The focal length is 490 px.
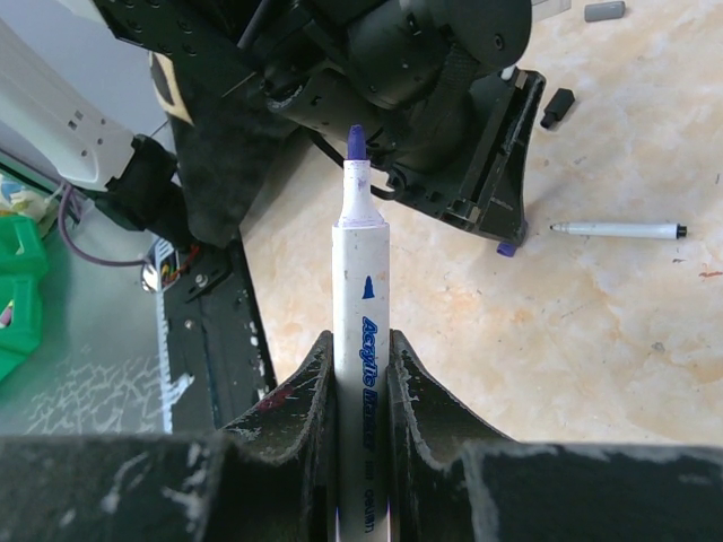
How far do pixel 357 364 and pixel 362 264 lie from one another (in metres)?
0.022

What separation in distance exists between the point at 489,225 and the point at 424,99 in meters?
0.126

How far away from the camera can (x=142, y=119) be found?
0.800m

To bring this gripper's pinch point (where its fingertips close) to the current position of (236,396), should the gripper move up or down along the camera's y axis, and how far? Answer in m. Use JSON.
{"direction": "down", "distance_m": 0.094}

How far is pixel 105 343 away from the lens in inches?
24.02

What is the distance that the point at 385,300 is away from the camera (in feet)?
0.351

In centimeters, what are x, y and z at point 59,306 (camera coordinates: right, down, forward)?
(-44.1, 5.2, 72.4)

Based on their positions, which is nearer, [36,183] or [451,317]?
[451,317]

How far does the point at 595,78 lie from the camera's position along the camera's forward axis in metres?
0.388

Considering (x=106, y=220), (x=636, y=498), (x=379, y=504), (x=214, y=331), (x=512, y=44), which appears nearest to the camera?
(x=636, y=498)

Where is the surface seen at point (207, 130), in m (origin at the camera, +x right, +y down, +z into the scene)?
(-0.149, -0.136, 0.478)

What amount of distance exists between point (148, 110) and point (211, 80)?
0.662 m

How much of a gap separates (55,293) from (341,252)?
2.601ft

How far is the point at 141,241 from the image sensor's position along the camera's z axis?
2.212ft

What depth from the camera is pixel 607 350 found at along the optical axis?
0.295 meters

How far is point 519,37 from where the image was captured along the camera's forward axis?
0.611 feet

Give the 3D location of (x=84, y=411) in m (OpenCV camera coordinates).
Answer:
(-0.320, 0.163, 0.571)

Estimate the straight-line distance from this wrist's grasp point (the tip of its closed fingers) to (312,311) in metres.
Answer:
0.304

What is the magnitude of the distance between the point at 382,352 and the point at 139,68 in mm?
788

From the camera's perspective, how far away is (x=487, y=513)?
33mm

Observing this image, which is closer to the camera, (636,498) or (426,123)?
(636,498)

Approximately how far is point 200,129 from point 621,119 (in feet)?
1.215

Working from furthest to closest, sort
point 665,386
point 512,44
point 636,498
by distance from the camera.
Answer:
point 665,386, point 512,44, point 636,498

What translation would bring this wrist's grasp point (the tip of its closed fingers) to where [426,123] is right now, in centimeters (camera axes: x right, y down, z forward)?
(3.1, -9.6, 9.8)

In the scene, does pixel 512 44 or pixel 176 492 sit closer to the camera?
pixel 176 492

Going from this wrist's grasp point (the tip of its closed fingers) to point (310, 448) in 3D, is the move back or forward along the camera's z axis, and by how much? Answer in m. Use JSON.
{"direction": "back", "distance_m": 0.079}

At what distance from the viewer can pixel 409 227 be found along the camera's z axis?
428 millimetres
